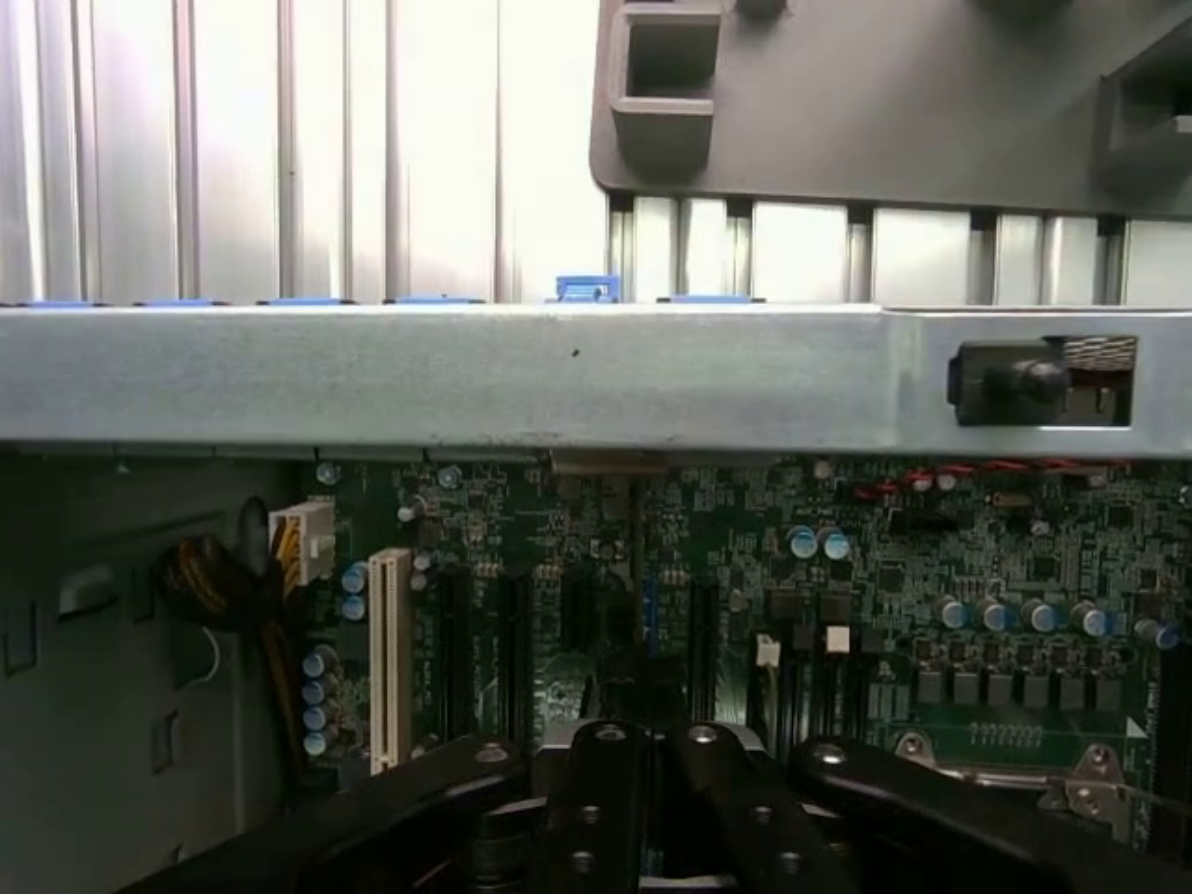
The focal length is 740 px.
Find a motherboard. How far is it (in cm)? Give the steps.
Position in the image: (971, 615)
Endpoints: (310, 623), (1162, 654)
Span in pixels = √((1162 − 310)² + (654 − 623)²) = 853 px
True span ≈ 27.3 cm
Distance = focal length × true span ÷ span in pixels = 740 × 27.3 ÷ 853 = 23.7 cm
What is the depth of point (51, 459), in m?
0.16
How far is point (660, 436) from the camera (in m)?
0.09
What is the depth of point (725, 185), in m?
0.24
